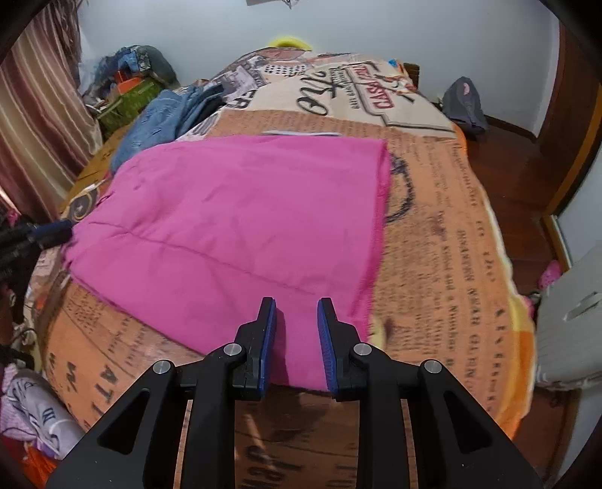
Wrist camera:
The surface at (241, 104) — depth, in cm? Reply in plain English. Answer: Estimated at 35.2 centimetres.
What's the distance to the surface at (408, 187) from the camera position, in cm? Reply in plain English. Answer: The surface at (408, 187) sits about 23.8 centimetres away.
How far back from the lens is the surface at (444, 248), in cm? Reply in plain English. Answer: Estimated at 18.9 centimetres.
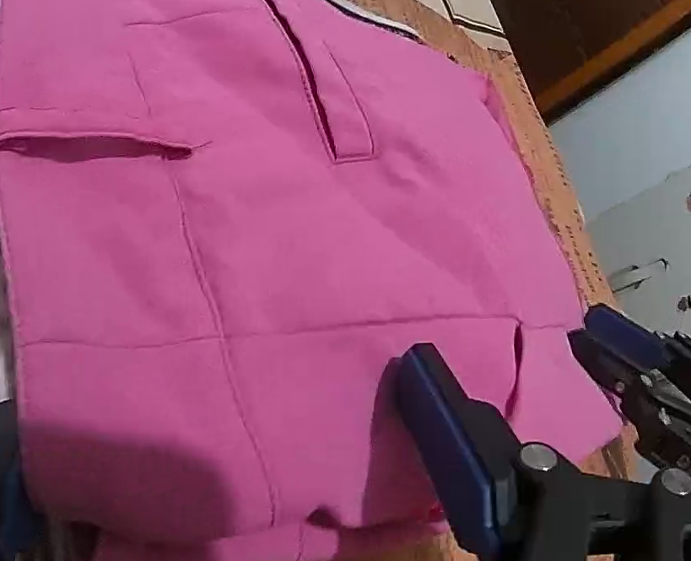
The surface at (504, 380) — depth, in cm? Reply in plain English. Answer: Estimated at 15.1 centimetres.
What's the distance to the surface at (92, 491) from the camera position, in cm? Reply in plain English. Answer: The surface at (92, 491) sits about 7.7 centimetres away.
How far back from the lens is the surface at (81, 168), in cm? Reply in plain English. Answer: Estimated at 10.4 centimetres.
